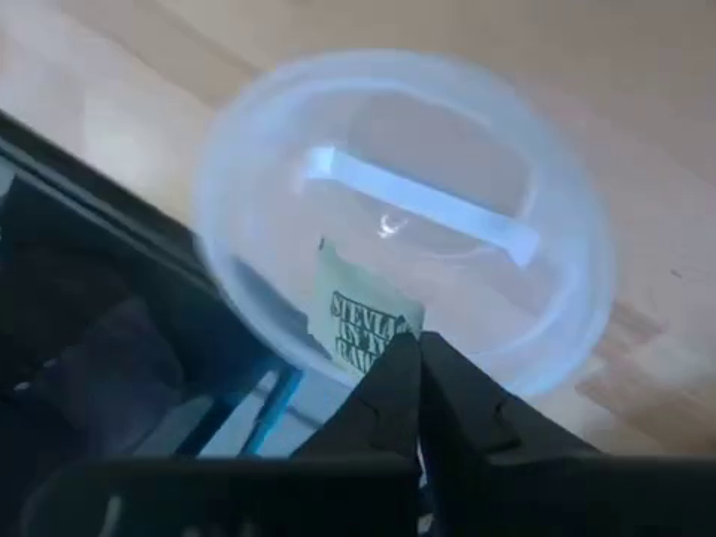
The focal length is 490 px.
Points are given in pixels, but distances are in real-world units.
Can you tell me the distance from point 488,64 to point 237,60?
82 mm

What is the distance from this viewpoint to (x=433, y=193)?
0.546ft

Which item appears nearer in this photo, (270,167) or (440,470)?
(440,470)

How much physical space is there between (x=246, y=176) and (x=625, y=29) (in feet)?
0.444

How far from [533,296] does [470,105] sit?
76 millimetres

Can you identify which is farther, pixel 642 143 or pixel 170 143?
pixel 170 143

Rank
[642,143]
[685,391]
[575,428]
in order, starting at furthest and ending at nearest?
[575,428] → [685,391] → [642,143]

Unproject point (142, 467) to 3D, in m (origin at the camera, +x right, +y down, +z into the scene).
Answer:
(-0.016, 0.015, 0.036)

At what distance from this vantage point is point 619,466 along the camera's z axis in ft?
0.112

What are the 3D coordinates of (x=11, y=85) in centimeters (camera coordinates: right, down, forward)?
(-14.8, -7.8, 21.0)

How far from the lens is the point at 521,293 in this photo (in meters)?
0.180

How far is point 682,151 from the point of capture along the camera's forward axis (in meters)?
0.128

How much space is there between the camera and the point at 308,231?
200 mm

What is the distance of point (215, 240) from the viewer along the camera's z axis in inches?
8.77

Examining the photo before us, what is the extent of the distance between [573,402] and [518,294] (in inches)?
2.47

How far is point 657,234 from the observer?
0.477 feet

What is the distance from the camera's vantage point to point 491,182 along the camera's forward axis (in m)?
0.156
